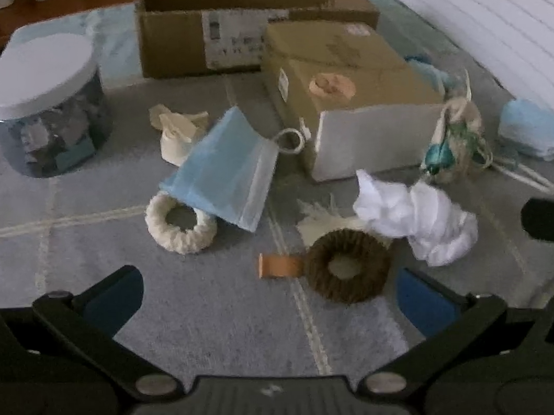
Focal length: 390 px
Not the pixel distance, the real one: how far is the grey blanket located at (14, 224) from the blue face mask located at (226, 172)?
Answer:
15.5 centimeters
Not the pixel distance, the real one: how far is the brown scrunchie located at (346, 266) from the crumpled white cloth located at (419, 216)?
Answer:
5.1 centimeters
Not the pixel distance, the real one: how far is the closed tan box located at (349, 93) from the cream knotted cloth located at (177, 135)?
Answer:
11.2 centimeters
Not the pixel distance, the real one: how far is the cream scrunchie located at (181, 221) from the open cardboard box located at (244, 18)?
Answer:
18.4 centimeters
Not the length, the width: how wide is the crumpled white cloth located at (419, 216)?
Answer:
3.4 centimeters
